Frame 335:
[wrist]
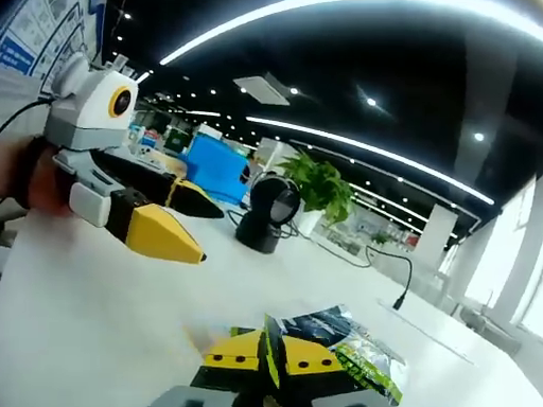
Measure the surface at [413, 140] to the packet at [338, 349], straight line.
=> 3.95 m.
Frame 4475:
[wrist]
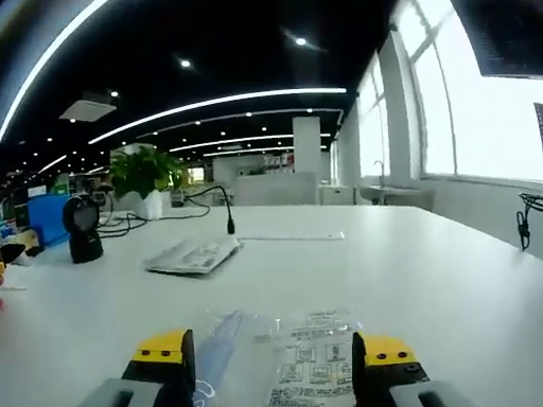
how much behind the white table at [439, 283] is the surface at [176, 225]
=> 0.46 m.
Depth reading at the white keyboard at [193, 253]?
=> 0.35 m.
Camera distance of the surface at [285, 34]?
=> 2.42 m.
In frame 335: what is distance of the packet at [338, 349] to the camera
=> 0.14 m.
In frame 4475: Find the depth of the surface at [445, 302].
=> 0.18 m.
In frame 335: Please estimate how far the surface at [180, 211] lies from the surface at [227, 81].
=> 5.16 m.
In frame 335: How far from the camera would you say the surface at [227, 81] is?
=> 4.45 m.
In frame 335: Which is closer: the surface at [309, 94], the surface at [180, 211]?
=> The surface at [180, 211].
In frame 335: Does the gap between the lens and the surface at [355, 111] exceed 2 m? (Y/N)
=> Y.
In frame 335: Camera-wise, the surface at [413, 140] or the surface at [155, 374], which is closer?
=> The surface at [155, 374].
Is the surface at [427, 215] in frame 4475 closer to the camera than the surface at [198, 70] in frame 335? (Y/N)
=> Y.
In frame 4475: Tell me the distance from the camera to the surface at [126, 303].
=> 0.21 m.
